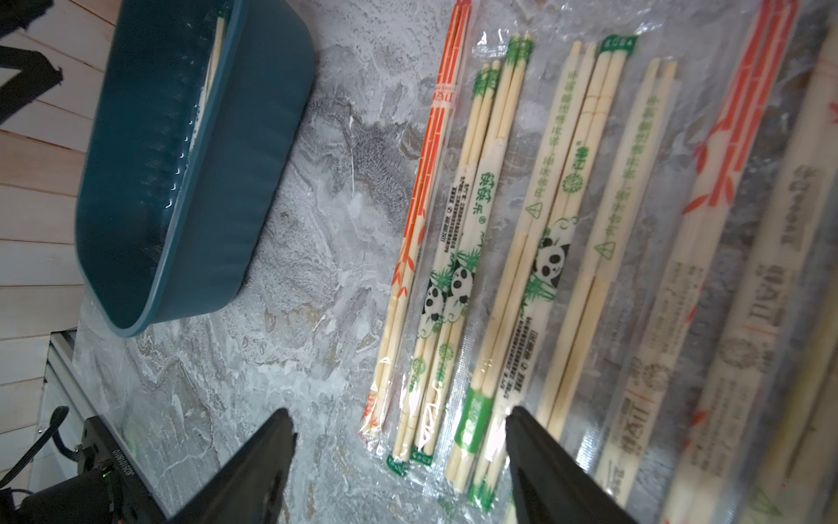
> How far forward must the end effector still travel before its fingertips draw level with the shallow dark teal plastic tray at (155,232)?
20.3 centimetres
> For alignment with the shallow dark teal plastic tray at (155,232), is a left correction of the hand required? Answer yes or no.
yes
